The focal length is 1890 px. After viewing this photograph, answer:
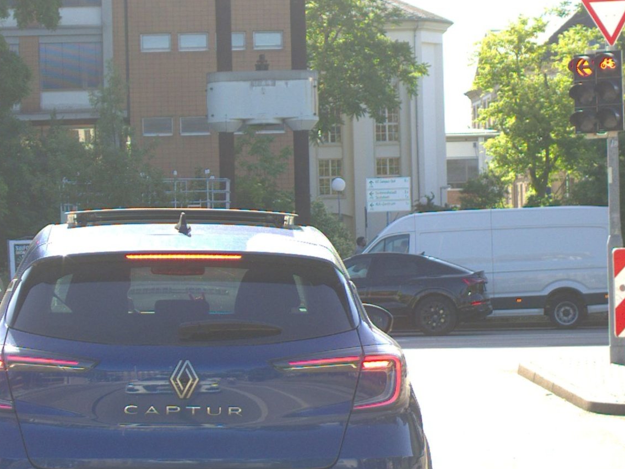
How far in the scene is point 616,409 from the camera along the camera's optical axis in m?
15.8

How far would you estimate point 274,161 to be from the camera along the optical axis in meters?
68.9

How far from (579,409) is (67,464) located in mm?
10761

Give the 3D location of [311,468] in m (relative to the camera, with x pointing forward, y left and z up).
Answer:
(6.21, 0.00, -0.77)

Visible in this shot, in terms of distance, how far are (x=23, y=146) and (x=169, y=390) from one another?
58.8 meters

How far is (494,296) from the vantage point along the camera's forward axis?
3572cm

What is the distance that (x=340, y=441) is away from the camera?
6.26 metres

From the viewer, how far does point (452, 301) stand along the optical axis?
35998 millimetres

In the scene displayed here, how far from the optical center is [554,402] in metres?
17.1

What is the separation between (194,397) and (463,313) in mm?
30030

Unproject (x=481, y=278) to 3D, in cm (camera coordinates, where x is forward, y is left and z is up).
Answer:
(3590, -320, -83)

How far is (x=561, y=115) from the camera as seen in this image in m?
78.5

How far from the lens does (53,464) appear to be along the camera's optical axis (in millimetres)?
6150

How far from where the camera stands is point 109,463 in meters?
6.14

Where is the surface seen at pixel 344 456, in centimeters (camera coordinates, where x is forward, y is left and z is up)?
(624, -11, -73)
